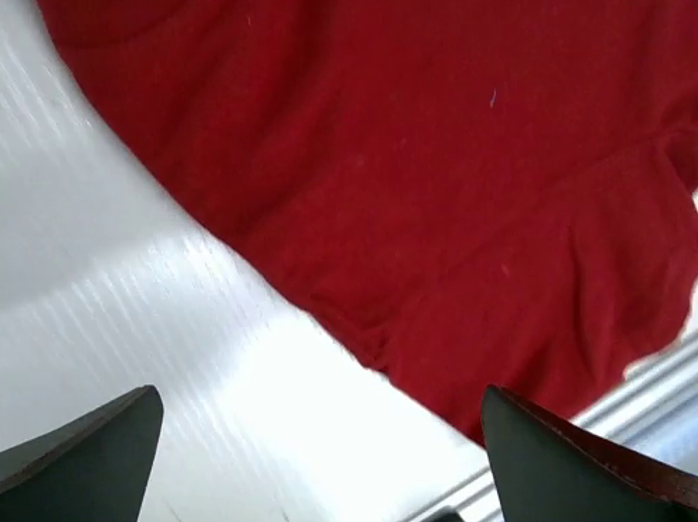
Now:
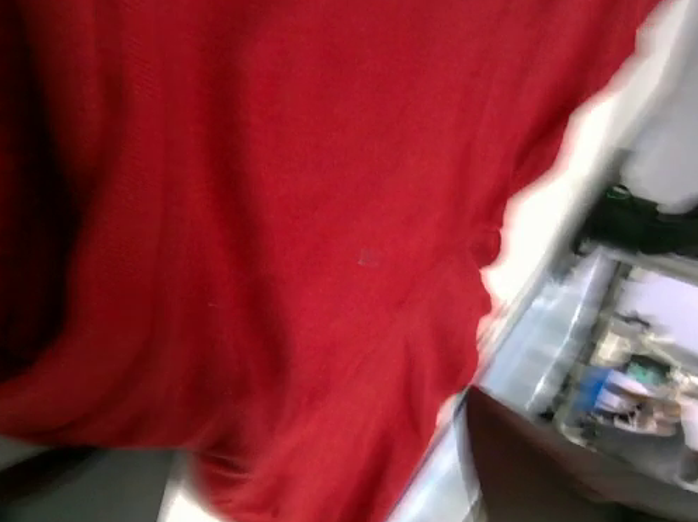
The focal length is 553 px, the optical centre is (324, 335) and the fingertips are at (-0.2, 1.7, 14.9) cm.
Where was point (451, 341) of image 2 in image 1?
[641, 268]
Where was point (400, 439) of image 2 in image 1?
[561, 365]
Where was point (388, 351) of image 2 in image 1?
[537, 242]
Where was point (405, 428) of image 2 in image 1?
[569, 356]
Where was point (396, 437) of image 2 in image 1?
[555, 360]
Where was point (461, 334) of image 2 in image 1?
[657, 265]
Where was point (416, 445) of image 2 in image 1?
[583, 382]
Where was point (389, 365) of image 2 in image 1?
[541, 262]
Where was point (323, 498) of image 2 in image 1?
[452, 382]
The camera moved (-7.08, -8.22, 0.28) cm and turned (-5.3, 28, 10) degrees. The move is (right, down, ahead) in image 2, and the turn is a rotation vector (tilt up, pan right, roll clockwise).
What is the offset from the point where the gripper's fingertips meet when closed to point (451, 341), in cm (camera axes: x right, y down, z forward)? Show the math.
Same point in image 1: (641, 268)
Lens distortion: small
With the camera's turn undone = (641, 268) rotated by (5.3, -28, -10) degrees = (327, 201)
Parallax in y = 201 - 341 = -140 px
Pixels from centre = 201 - 335 = -134 px
Depth = (focal length · move down - pixels from centre · move ahead) / parallax = (553 · (-8.22) - (-134) · 0.28) / (-140) = (-4545.66 - (-37.52)) / (-140) = -4508.14 / (-140) = 32.2 cm
Right of the camera = (x - centre x) · depth / focal length = (451 - 324) · 32.2 / 553 = 7.4 cm
Down from the camera = (y - centre y) · depth / focal length = (341 - 335) · 32.2 / 553 = 0.3 cm
From the fingertips = (right, down, depth) - fingertips = (7.4, 0.3, 32.2) - (-0.2, 1.7, 14.9) = (7.6, -1.4, 17.3) cm
Between the fingers? no
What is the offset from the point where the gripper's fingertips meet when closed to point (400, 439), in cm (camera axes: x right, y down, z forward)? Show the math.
Same point in image 1: (561, 365)
Lens distortion: small
With the camera's turn undone = (561, 365) rotated by (5.3, -28, -10) degrees = (276, 297)
Parallax in y = 297 - 439 = -142 px
Pixels from centre = 297 - 335 = -38 px
Depth = (focal length · move down - pixels from centre · move ahead) / parallax = (553 · (-8.22) - (-38) · 0.28) / (-142) = (-4545.66 - (-10.64)) / (-142) = -4535.02 / (-142) = 31.9 cm
Right of the camera = (x - centre x) · depth / focal length = (400 - 324) · 31.9 / 553 = 4.4 cm
Down from the camera = (y - centre y) · depth / focal length = (439 - 335) · 31.9 / 553 = 6.0 cm
From the fingertips = (right, down, depth) - fingertips = (4.4, 6.0, 31.9) - (-0.2, 1.7, 14.9) = (4.6, 4.3, 17.0) cm
Between the fingers? no
